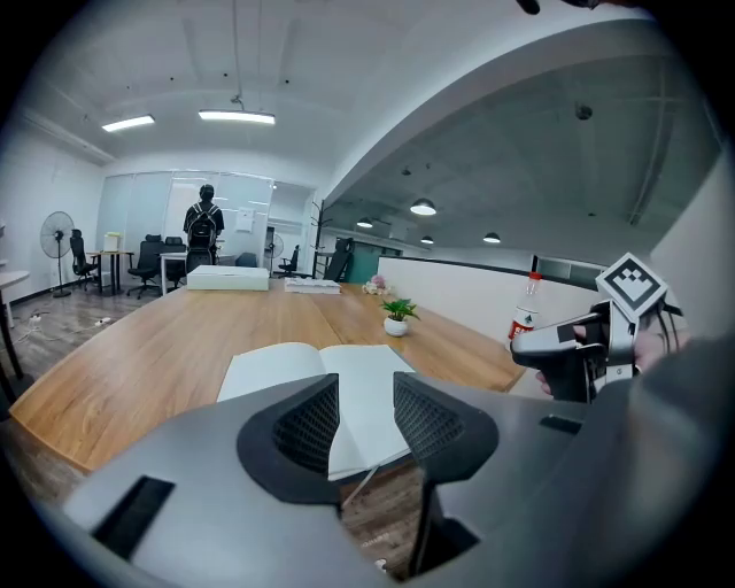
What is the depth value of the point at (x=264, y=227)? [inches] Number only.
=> 117.7
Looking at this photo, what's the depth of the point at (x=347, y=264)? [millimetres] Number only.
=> 1734
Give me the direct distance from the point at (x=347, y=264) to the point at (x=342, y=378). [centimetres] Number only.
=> 156.0
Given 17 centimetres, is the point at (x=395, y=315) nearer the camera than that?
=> No.
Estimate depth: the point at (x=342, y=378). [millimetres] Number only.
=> 227
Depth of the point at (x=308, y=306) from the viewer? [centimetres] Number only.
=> 54.4
